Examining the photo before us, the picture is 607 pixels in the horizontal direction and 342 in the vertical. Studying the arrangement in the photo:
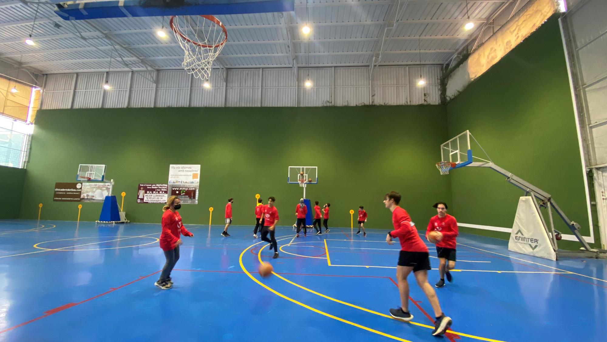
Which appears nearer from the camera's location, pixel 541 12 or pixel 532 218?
pixel 532 218

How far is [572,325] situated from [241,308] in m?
5.03

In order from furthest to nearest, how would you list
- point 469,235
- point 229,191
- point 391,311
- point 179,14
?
point 229,191
point 469,235
point 179,14
point 391,311

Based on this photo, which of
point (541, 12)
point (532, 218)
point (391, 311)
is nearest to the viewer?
point (391, 311)

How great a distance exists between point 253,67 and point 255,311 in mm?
19517

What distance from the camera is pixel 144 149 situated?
65.1 ft

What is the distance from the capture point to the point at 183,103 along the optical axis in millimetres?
20203

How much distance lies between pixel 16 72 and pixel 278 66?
68.1ft

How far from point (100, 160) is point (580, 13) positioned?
2955cm

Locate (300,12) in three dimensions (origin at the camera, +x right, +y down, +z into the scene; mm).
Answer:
(-201, -9125, 14102)

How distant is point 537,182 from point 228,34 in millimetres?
18662

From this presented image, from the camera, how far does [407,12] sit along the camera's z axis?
1403cm

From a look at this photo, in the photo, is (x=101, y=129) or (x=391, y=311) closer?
(x=391, y=311)

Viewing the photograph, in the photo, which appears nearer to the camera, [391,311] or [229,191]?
[391,311]

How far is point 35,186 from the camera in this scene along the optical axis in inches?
784

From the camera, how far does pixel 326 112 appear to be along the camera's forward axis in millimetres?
19391

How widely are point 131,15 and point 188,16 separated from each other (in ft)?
25.1

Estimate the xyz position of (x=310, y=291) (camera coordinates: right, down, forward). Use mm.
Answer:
(133, 2361, 4785)

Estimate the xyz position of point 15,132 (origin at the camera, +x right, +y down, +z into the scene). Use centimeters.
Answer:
(-2323, -309, 1978)

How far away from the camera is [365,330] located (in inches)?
132

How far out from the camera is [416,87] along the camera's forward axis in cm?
1897

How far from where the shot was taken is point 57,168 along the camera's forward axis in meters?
20.0

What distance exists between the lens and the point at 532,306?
4316mm
